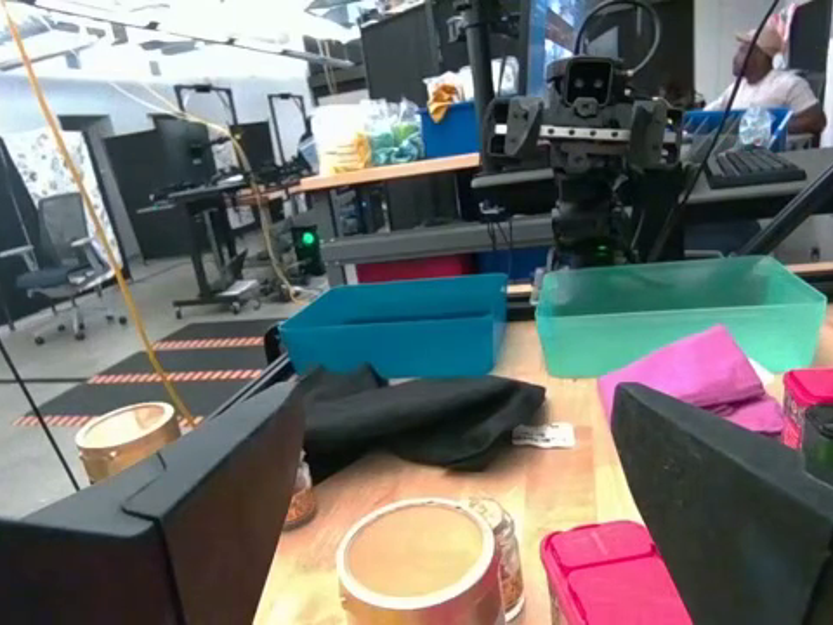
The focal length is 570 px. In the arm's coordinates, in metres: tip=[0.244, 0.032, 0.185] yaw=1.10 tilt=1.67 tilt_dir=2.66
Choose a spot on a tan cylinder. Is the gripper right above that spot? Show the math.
Tan cylinder: pixel (426, 559)
Where the gripper would land: below the picture
Gap right in the picture ≈ -0.017 m
Gap up in the picture ≈ 0.071 m
Picture right, in the arm's axes = (cos(yaw), sin(yaw)) = (cos(1.10), sin(1.10)) = (0.454, 0.891)
Picture up, in the arm's axes = (-sin(yaw), cos(yaw)) = (-0.891, 0.454)
Move = gap right × picture right + gap up × picture up = -0.017 × (0.454, 0.891) + 0.071 × (-0.891, 0.454) = (-0.071, 0.017) m
Target = tip + move = (0.244, 0.032) + (-0.071, 0.017) = (0.173, 0.049) m
Distance to move = √((-0.071)² + 0.017²) = 0.073 m
Lined up (within 0.02 m)? 0.073 ≥ 0.02, so no
